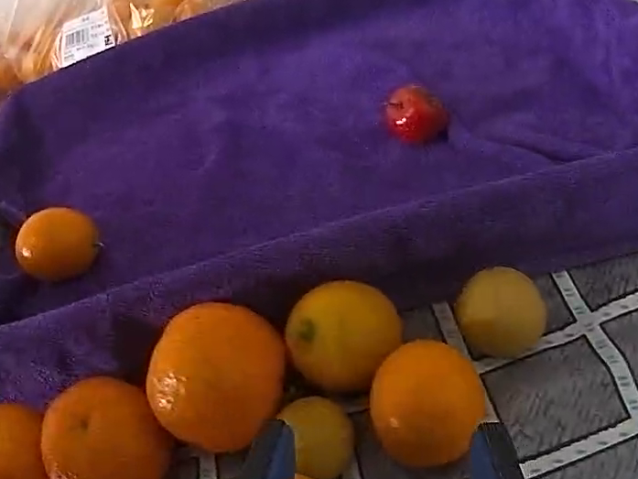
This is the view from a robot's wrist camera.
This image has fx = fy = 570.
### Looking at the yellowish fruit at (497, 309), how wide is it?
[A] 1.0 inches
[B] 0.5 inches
A

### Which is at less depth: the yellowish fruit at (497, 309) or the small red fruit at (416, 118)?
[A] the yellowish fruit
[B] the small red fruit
A

